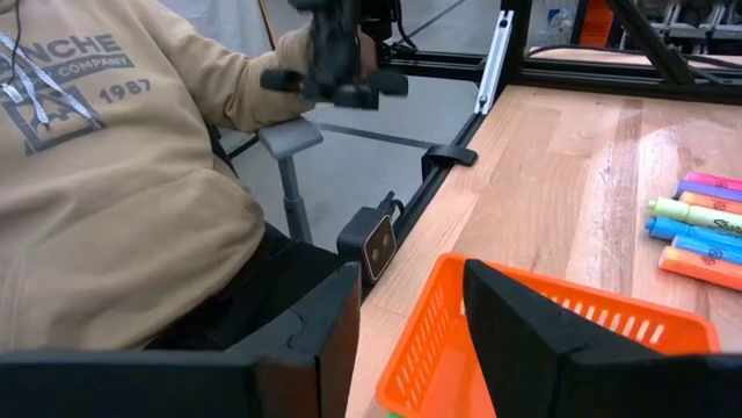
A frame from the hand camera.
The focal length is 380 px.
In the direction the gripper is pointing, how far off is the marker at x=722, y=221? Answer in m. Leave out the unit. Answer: 0.183
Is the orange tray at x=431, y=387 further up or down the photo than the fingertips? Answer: down
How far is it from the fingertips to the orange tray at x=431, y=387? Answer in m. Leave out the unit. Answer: 0.169
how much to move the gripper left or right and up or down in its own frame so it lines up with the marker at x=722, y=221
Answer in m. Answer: right 0.272, down 0.057
